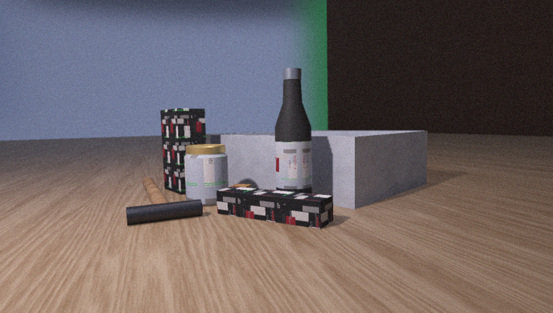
Prompt: From the camera's point of view, is the box at (276, 206) more than 700mm away?
[a] No
[b] Yes
Response: a

Prompt: From the camera's point of view, is the jar at (205, 172) more than 400mm away?
[a] No
[b] Yes
Response: b

Prompt: From the camera's point of view, is the point at (235, 147) more than 2000mm away?
[a] Yes
[b] No
Response: b

